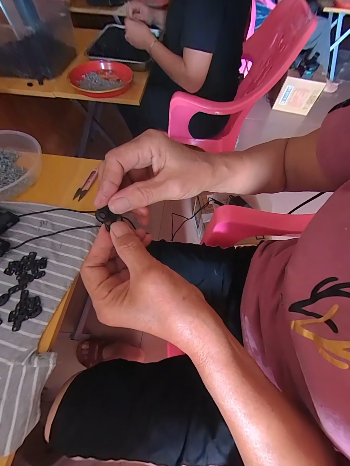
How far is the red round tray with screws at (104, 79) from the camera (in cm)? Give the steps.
Edge pixels: (68, 77), (132, 77)
Physical size ≈ 23.0 cm
Size in pixels = 132 - 68 = 64 px
Focal length ≈ 190 px
Depth = focal length × physical size / size in pixels = 190 × 23.0 / 64 = 68.3 cm
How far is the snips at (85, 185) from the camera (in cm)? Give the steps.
Edge pixels: (97, 168), (73, 199)
Physical size ≈ 9.7 cm
Size in pixels = √((97 - 73)² + (199 - 168)²) = 39 px
Depth = focal length × physical size / size in pixels = 190 × 9.7 / 39 = 47.3 cm
